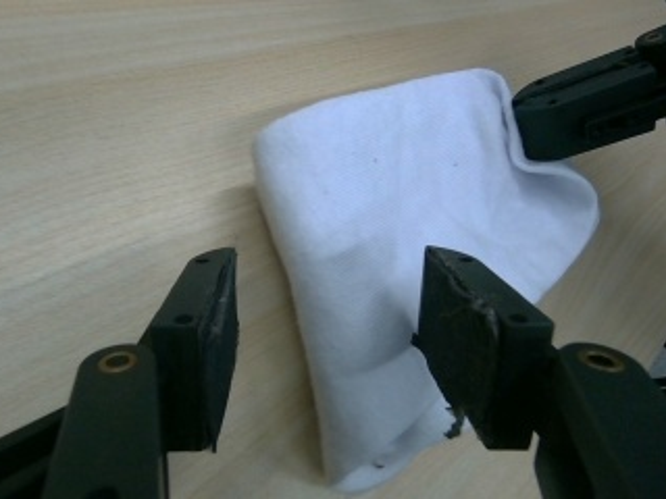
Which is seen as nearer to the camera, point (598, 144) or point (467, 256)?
point (467, 256)

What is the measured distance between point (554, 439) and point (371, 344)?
6.0cm

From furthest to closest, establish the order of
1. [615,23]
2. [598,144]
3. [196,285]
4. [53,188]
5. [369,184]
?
1. [615,23]
2. [598,144]
3. [369,184]
4. [53,188]
5. [196,285]

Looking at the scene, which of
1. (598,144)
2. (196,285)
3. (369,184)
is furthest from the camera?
(598,144)

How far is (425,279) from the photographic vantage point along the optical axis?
0.329 ft

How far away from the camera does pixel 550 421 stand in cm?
7.0

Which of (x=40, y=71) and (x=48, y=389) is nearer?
(x=48, y=389)

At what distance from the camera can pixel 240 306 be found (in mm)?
124

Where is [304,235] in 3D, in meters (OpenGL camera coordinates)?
(-0.008, 0.004, -0.121)

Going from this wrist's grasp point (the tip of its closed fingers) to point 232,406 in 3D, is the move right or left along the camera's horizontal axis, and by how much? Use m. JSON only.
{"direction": "left", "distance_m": 0.025}

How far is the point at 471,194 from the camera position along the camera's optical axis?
0.528ft

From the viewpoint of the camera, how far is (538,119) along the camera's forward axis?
16.6cm

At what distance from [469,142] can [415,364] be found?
86mm

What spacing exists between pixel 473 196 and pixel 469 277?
81 mm

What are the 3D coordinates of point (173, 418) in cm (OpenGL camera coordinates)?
(-2.5, -2.6, -6.8)

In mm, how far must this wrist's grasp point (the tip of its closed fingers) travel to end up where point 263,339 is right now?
28

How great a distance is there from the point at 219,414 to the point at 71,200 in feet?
0.23

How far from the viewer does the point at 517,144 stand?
17.3 cm

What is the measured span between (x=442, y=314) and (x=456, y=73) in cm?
10.6

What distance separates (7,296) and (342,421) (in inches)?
3.34

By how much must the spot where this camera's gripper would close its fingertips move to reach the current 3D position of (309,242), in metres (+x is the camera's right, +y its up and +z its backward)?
(-0.006, 0.009, -0.007)

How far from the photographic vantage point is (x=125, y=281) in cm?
10.9

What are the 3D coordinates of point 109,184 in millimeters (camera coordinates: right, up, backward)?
(-59, 17, -114)

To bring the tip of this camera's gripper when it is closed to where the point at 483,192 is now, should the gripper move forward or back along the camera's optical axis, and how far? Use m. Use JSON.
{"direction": "forward", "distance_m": 0.050}

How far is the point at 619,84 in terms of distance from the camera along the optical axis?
5.99 inches

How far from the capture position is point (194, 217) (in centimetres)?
12.4

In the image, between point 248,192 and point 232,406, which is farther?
point 248,192
